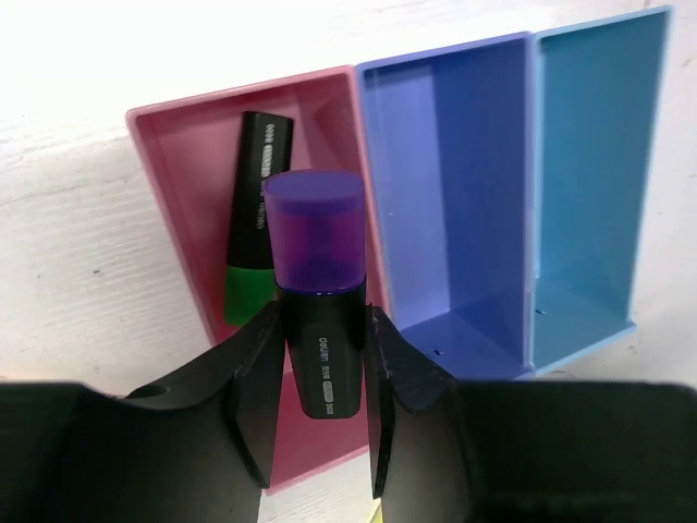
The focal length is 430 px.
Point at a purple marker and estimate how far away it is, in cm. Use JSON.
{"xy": [316, 207], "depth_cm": 10.7}
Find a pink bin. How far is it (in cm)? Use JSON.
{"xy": [185, 138], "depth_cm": 19.2}
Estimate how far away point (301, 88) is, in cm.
19.7
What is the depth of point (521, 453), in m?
0.032
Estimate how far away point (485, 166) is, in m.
0.209
